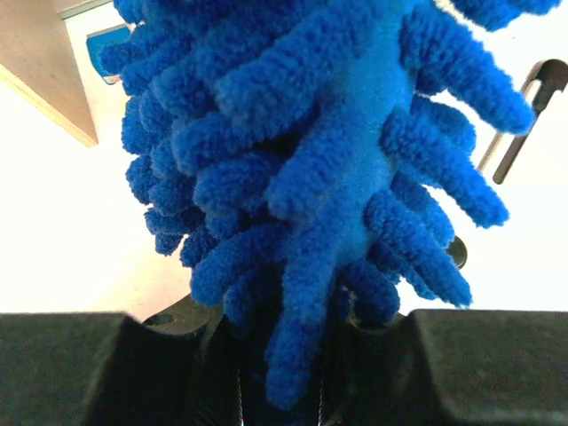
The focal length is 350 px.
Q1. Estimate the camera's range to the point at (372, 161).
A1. It's about 2.9 inches away.

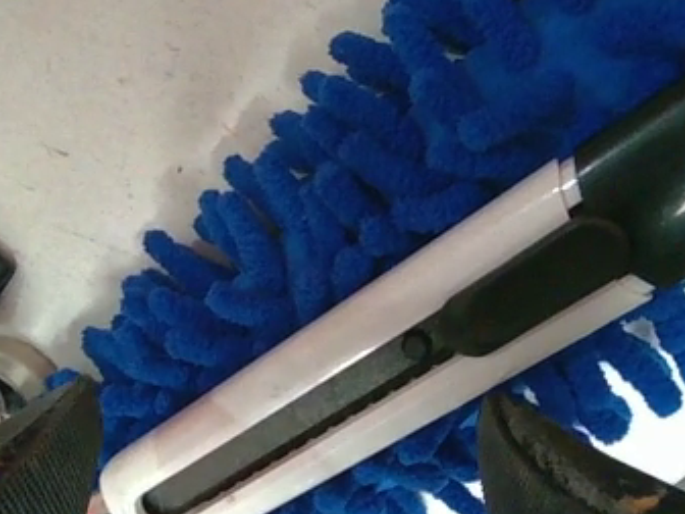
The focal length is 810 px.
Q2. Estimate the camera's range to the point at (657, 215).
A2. It's about 5.0 inches away.

